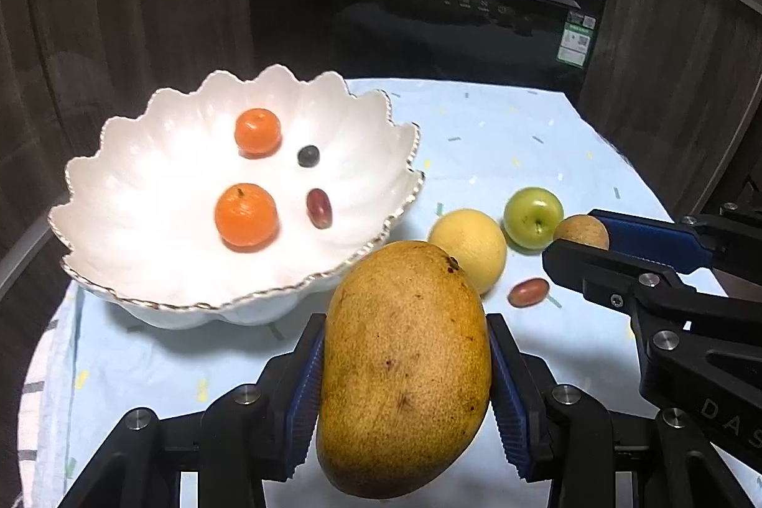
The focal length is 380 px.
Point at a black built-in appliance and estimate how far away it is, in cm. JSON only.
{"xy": [428, 13], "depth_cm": 52.2}
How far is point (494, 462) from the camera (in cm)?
17.3
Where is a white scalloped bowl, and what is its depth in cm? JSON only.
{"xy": [160, 188], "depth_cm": 28.8}
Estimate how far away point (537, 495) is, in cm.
15.8
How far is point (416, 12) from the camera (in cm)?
52.6
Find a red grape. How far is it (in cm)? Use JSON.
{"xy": [320, 207], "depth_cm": 27.8}
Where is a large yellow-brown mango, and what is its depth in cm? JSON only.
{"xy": [403, 369], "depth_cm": 8.8}
